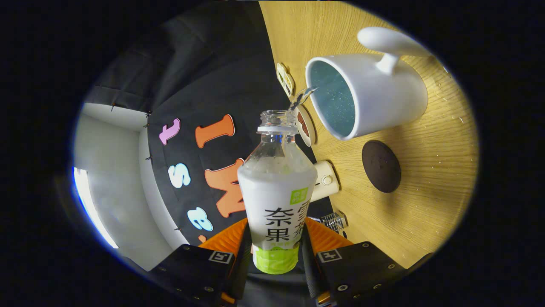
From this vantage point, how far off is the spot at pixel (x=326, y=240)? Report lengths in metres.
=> 0.088 m, roughly.
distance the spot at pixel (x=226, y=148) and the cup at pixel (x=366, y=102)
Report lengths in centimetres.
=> The distance is about 78.4 cm.
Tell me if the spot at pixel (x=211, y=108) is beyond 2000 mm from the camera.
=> no
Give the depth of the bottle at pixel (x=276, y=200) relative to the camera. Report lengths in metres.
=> About 0.085 m from the camera.
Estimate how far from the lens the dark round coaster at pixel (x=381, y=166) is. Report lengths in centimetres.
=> It's 17.7 cm away.
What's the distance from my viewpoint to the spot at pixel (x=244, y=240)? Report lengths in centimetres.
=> 9.6 cm, roughly.
